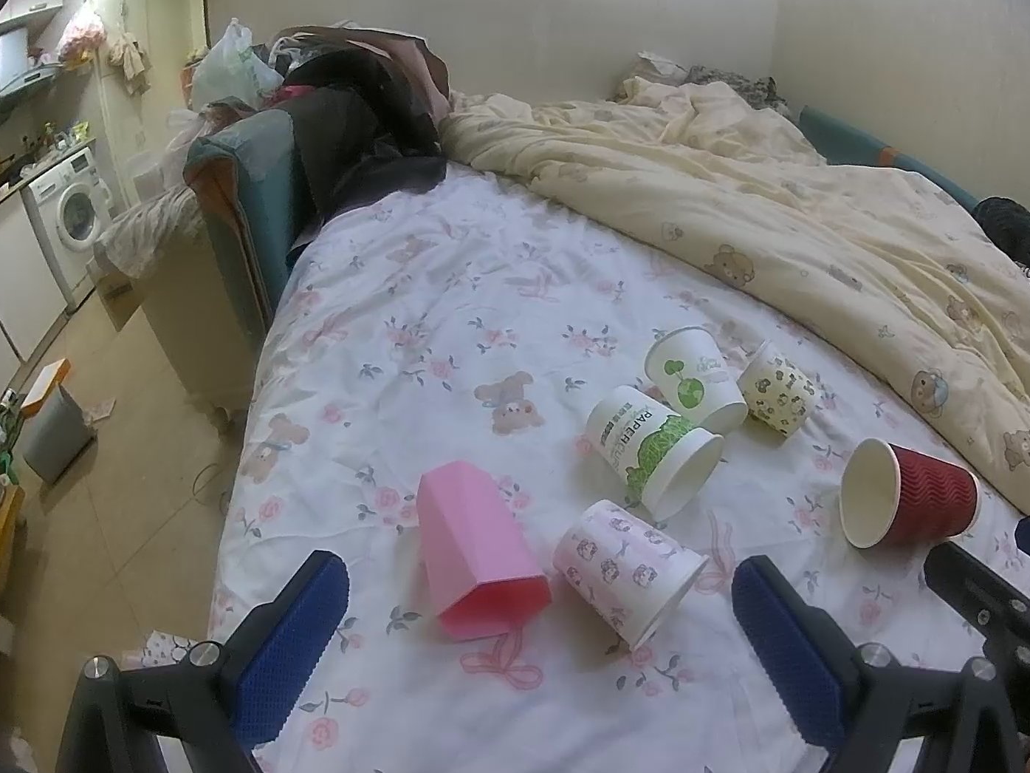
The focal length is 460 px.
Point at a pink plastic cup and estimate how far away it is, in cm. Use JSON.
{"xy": [474, 547], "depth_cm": 22.8}
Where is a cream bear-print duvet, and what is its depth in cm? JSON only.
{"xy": [794, 197], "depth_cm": 68.2}
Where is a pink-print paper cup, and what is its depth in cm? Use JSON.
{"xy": [627, 570], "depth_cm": 22.7}
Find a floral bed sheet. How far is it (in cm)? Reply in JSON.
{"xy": [418, 338], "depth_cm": 42.2}
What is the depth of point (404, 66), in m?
0.872
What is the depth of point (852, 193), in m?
0.674
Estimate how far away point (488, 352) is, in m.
0.421
